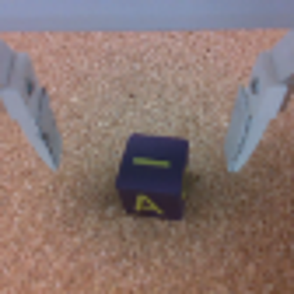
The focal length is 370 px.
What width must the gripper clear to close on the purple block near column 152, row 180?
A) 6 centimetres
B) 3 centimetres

B

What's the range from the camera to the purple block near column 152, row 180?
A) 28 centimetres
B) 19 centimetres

B

